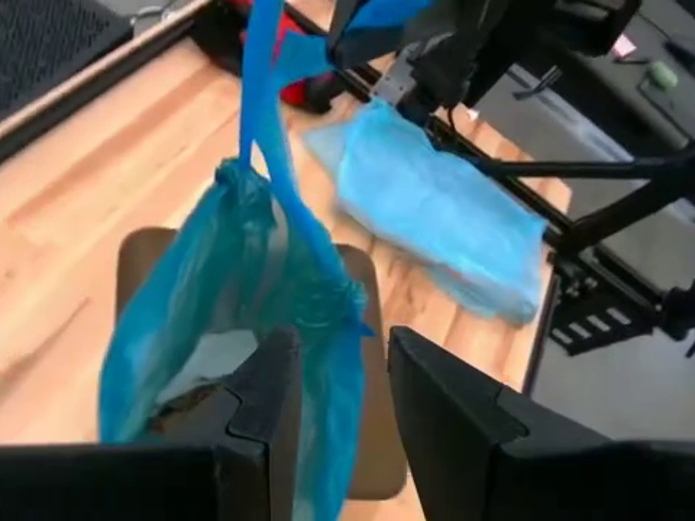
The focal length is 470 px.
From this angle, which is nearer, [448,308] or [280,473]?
[280,473]

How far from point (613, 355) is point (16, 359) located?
2112 millimetres

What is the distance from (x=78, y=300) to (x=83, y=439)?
0.478ft

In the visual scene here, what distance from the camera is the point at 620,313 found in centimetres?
89.4

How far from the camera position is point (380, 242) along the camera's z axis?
71.0cm

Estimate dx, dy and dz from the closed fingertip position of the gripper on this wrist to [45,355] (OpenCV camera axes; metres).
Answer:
(-0.308, 0.077, 0.341)

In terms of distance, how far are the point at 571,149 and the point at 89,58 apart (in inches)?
93.16

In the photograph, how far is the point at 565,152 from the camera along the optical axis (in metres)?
2.506

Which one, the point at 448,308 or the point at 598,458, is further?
the point at 448,308

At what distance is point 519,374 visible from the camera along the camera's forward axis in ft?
2.349

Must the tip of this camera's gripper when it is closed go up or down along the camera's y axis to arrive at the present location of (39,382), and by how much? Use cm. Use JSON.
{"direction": "down", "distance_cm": 10.2}

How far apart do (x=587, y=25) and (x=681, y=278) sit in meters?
2.682

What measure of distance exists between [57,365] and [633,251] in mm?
2535

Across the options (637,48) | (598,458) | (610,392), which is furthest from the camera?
(610,392)

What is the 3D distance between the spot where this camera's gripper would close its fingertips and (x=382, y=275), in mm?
577

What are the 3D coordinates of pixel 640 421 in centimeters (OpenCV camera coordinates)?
(112.1, 62.1, 188.7)

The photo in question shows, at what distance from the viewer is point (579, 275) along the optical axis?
88.5 cm

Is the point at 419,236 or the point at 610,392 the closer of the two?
the point at 419,236

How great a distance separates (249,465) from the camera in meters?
0.047

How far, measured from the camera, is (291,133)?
0.728 m

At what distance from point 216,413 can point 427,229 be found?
2.237 feet

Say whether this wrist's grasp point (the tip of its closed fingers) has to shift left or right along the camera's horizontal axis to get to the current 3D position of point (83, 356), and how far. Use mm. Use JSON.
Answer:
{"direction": "left", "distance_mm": 276}

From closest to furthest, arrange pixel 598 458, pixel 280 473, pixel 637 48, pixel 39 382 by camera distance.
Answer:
pixel 598 458 → pixel 280 473 → pixel 39 382 → pixel 637 48

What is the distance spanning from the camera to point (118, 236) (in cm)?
53.6

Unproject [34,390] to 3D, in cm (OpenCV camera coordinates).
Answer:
(-30.9, 12.8, 43.3)

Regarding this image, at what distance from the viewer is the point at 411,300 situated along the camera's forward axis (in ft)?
2.261

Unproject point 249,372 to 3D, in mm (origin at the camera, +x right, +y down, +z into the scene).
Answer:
(-16, 18, 76)
